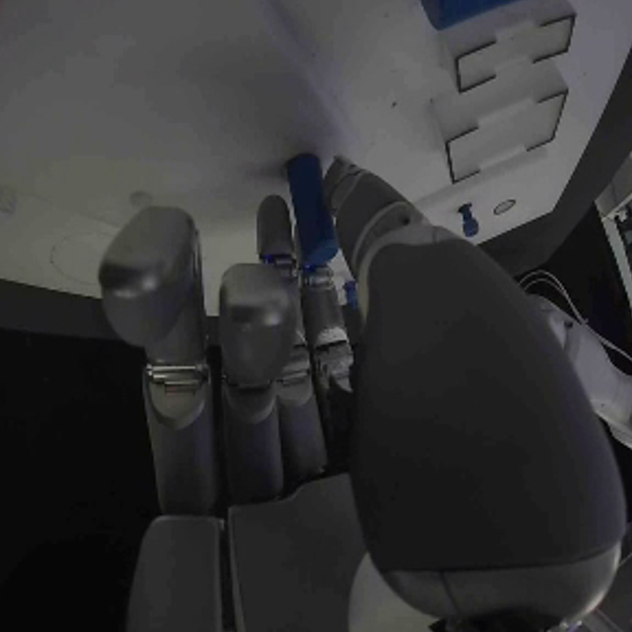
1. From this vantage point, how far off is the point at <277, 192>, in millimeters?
138 mm or so.
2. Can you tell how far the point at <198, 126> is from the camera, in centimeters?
The point at <198, 126> sits about 9.3 cm away.
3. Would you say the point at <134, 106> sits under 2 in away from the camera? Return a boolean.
false
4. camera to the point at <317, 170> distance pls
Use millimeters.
Estimated at 121 mm.
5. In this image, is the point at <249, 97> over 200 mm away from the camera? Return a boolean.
false
